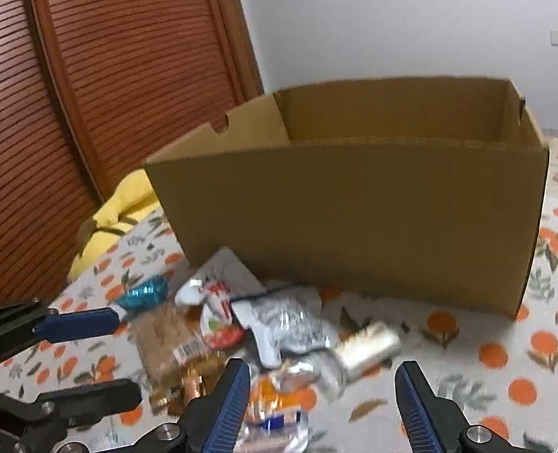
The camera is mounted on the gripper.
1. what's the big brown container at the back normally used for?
It's normally used for storing or shipping things.
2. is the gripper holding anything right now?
No, nothing clearly held.
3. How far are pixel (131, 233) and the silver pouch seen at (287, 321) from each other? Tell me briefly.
My estimate is 35.2 centimetres.
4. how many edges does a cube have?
A cube has 12 edges.
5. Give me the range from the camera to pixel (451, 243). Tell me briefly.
I'd say 18.6 centimetres.
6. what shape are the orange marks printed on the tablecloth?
They're roughly round.
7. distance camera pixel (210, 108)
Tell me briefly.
About 119.7 centimetres from the camera.
